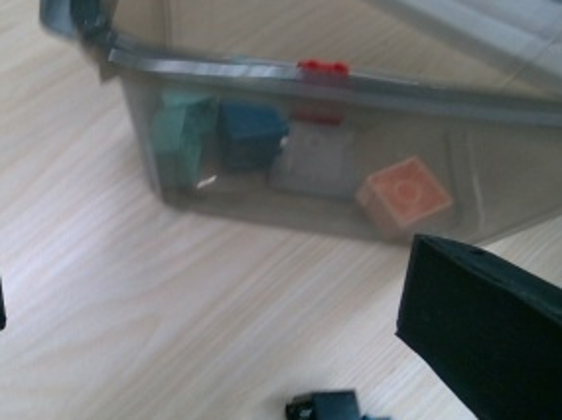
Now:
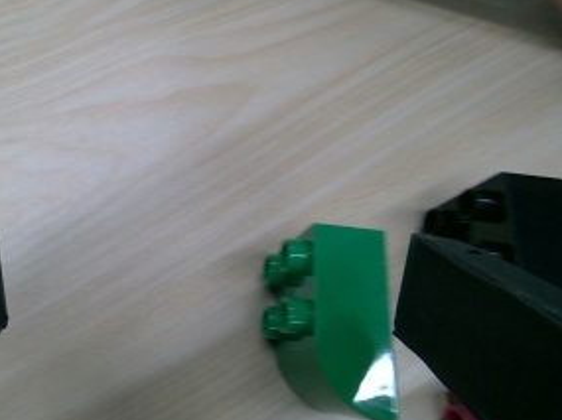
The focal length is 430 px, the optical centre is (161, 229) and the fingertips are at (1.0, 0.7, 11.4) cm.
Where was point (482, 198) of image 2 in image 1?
[302, 408]
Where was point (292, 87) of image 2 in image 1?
[189, 311]
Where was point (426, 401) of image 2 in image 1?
out of view
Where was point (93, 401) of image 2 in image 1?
out of view
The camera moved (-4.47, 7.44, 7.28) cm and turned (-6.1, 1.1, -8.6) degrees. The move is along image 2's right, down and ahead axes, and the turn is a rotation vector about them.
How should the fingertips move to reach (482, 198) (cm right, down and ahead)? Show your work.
Match in image 1: (302, 408)
Lens distortion: small
With the camera's turn undone = (302, 408) rotated by (6.1, -1.1, 8.6) degrees = (264, 373)
Shift in x = 264 - 482 = -218 px
Pixels from centre = 264 - 161 = 103 px
Depth = (focal length * move right - pixels from centre * move ahead) / shift = (430 * (-4.47) - 103 * 7.28) / (-218) = (-1922.1 - 749.84) / (-218) = -2671.94 / (-218) = 12.3 cm
Right of the camera = (x - centre x) * depth / focal length = (482 - 161) * 12.3 / 430 = 9.2 cm
Down from the camera = (y - centre y) * depth / focal length = (198 - 229) * 12.3 / 430 = -0.9 cm
From the fingertips = (right, down, depth) - fingertips = (9.2, -0.9, 12.3) - (1.0, 0.7, 11.4) = (8.2, -1.6, 0.9) cm
Between the fingers? no
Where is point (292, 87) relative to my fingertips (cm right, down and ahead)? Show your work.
Match in image 1: (189, 311)
Lens distortion: small
With the camera's turn undone = (189, 311) rotated by (6.1, -1.1, 8.6) degrees = (171, 267)
Shift in y = 267 - 87 = 180 px
Pixels from centre = 267 - 229 = 38 px
Depth = (focal length * move down - pixels from centre * move ahead) / shift = (430 * 7.44 - 38 * 7.28) / 180 = (3199.2 - 276.64) / 180 = 2922.56 / 180 = 16.2 cm
Right of the camera = (x - centre x) * depth / focal length = (292 - 161) * 16.2 / 430 = 4.9 cm
Down from the camera = (y - centre y) * depth / focal length = (87 - 229) * 16.2 / 430 = -5.3 cm
From the fingertips = (right, down, depth) - fingertips = (4.9, -5.3, 16.2) - (1.0, 0.7, 11.4) = (3.9, -6.0, 4.8) cm
Between the fingers? no
